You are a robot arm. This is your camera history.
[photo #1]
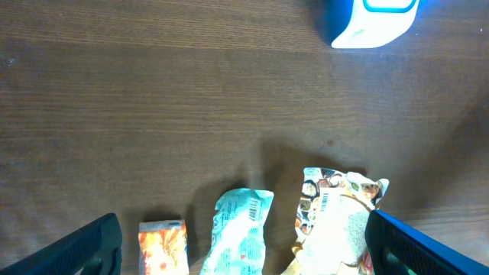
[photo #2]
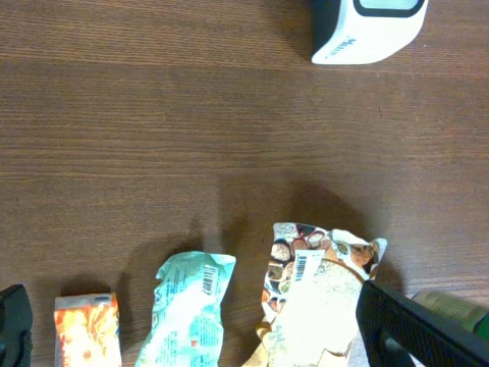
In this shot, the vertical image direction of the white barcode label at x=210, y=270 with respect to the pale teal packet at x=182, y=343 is up.
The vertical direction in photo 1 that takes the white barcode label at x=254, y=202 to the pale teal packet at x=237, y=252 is down.
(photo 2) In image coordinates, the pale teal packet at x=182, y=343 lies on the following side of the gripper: left.
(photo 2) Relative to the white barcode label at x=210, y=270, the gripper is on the left.
